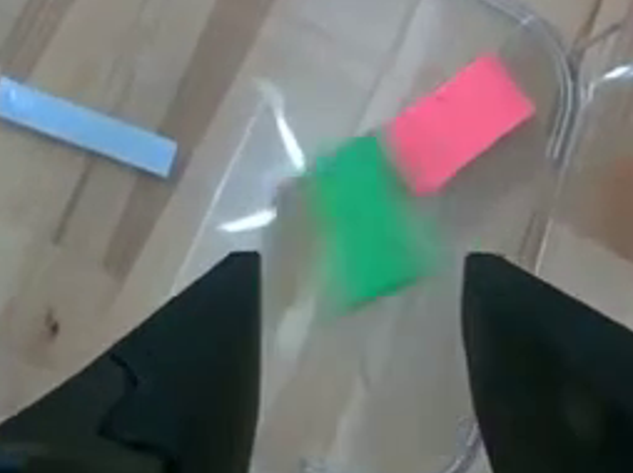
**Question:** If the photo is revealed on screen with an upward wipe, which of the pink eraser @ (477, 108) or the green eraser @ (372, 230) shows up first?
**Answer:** The green eraser

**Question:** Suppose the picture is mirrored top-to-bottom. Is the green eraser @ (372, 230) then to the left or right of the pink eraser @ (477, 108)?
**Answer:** Left

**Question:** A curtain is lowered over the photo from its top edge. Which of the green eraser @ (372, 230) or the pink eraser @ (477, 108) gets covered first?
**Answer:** The pink eraser

